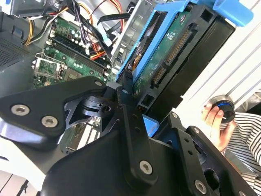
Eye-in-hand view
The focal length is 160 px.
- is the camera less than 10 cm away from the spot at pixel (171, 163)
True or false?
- True
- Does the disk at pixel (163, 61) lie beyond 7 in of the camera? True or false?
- False
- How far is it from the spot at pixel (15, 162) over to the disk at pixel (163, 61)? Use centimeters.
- Approx. 10 cm
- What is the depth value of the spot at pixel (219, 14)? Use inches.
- Approx. 3 in
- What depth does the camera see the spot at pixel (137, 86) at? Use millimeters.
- Approx. 136 mm
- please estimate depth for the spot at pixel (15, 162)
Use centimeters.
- Approx. 6 cm
